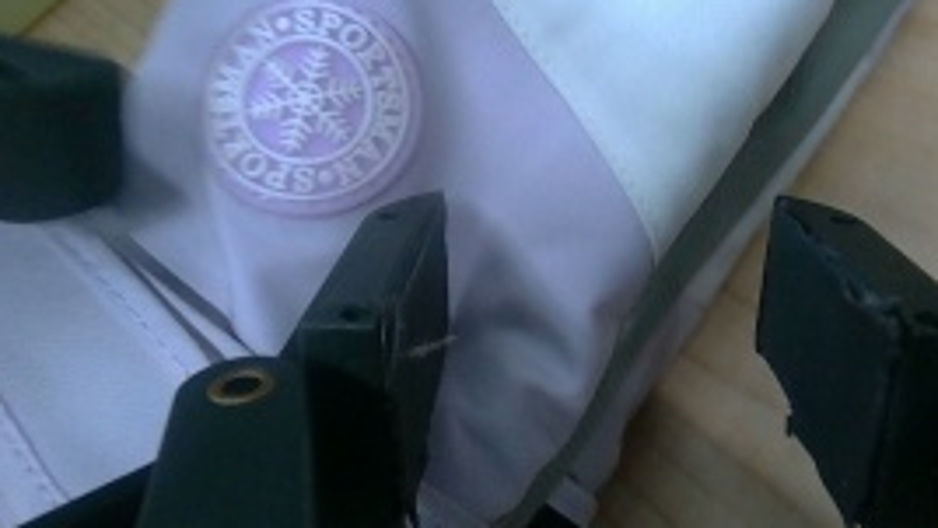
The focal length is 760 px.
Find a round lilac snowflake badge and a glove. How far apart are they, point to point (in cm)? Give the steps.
Round lilac snowflake badge: pixel (313, 110), depth: about 8.6 cm
Glove: pixel (526, 33), depth: about 9.3 cm
Offset in the image plane: about 2.6 cm
Depth offset = 9.3 - 8.6 = 0.7 cm
Straight-line distance = sqrt(offset in the image plane^2 + depth offset^2) = sqrt(2.6^2 + 0.7^2) = 2.7 cm
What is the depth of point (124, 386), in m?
0.10
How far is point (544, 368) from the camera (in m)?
0.09
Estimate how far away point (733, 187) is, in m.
0.14
